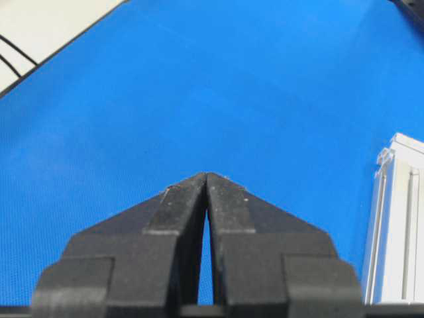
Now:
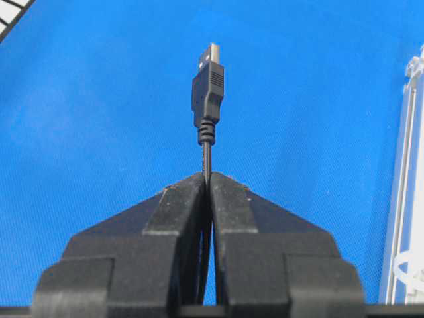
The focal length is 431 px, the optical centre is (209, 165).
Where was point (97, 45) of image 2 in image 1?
[101, 104]
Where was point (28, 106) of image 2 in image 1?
[28, 148]
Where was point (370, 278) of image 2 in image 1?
out of view
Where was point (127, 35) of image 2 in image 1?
[130, 99]
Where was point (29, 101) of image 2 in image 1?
[31, 143]
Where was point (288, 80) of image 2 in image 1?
[272, 155]
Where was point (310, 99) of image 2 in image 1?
[291, 173]
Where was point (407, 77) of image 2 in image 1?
[378, 165]
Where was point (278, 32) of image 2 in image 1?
[265, 114]
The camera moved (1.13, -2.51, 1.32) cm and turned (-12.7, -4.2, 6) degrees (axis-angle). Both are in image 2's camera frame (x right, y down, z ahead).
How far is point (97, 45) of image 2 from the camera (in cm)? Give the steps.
Same point in image 1: (101, 104)
Lens distortion: small
Corrected for the turn = (101, 104) rotated by (12.7, 4.2, -6) degrees = (118, 14)
Shift in y = 14 − 45 = -31 px
Pixels from centre = 14 − 165 = -151 px
Depth = (focal length × move down − pixels from centre × move ahead) ÷ shift = (431 × (-2.51) − (-151) × 1.32) ÷ (-31) = (-1081.81 − (-199.32)) ÷ (-31) = -882.49 ÷ (-31) = 28.5 cm
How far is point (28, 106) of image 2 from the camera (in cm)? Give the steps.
Same point in image 1: (28, 148)
Lens distortion: small
Corrected for the turn = (28, 148) rotated by (12.7, 4.2, -6) degrees = (54, 70)
Shift in y = 70 − 106 = -36 px
Pixels from centre = 70 − 165 = -95 px
Depth = (focal length × move down − pixels from centre × move ahead) ÷ shift = (431 × (-2.51) − (-95) × 1.32) ÷ (-36) = (-1081.81 − (-125.4)) ÷ (-36) = -956.41 ÷ (-36) = 26.6 cm
